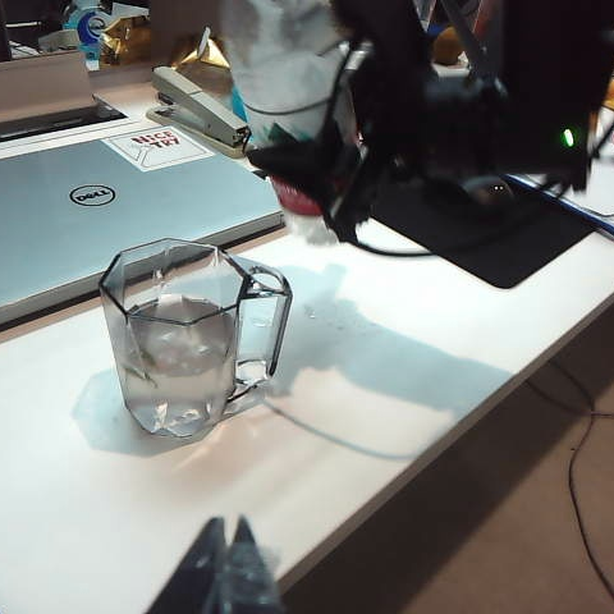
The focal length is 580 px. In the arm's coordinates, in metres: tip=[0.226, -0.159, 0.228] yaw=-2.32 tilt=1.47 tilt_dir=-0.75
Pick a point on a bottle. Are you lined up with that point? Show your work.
Bottle: pixel (280, 65)
Where the gripper would land, going straight down: below the picture
Gap right in the picture ≈ 0.003 m
Gap up in the picture ≈ 0.285 m
Picture right, in the arm's axes = (cos(yaw), sin(yaw)) = (cos(-2.32), sin(-2.32)) = (-0.681, -0.732)
Picture up, in the arm's axes = (-sin(yaw), cos(yaw)) = (0.732, -0.681)
Move = gap right × picture right + gap up × picture up = 0.003 × (-0.681, -0.732) + 0.285 × (0.732, -0.681) = (0.207, -0.196) m
Target = tip + move = (0.226, -0.159) + (0.207, -0.196) = (0.433, -0.355) m
Distance to move = √(0.207² + (-0.196)²) = 0.285 m
Lined up (within 0.02 m)? 0.285 ≥ 0.02, so no
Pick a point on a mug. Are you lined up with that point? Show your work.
Mug: pixel (187, 335)
Where the gripper would land, going straight down: below the picture
Gap right in the picture ≈ -0.038 m
Gap up in the picture ≈ 0.182 m
Picture right, in the arm's axes = (cos(yaw), sin(yaw)) = (cos(-2.32), sin(-2.32)) = (-0.681, -0.732)
Picture up, in the arm's axes = (-sin(yaw), cos(yaw)) = (0.732, -0.681)
Move = gap right × picture right + gap up × picture up = -0.038 × (-0.681, -0.732) + 0.182 × (0.732, -0.681) = (0.159, -0.096) m
Target = tip + move = (0.226, -0.159) + (0.159, -0.096) = (0.385, -0.255) m
Distance to move = √(0.159² + (-0.096)²) = 0.186 m
Lined up (within 0.02 m)? 0.186 ≥ 0.02, so no
